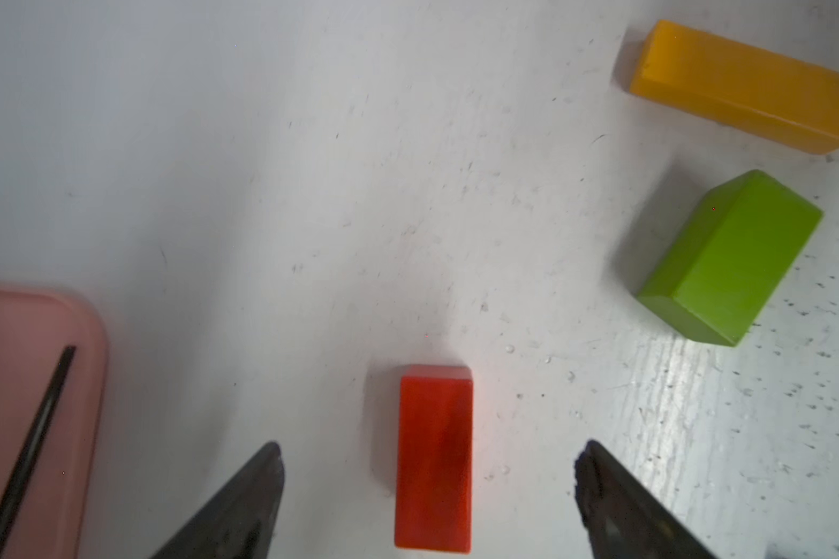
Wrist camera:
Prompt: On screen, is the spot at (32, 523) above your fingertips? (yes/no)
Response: no

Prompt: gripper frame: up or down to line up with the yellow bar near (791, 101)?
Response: up

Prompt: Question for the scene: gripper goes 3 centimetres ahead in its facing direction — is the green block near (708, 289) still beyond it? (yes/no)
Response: yes

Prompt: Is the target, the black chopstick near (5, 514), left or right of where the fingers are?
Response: left

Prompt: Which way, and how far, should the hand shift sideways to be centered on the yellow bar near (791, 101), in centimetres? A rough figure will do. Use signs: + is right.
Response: 16

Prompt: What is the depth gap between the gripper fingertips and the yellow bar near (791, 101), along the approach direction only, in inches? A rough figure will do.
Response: 4

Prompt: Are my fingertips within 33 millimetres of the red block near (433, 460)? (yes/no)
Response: no

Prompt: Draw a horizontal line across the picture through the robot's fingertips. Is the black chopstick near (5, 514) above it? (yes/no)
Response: no

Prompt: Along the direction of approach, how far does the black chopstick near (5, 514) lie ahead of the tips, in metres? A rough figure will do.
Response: 0.04

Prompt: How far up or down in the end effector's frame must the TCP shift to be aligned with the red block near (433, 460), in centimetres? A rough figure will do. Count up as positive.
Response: -4

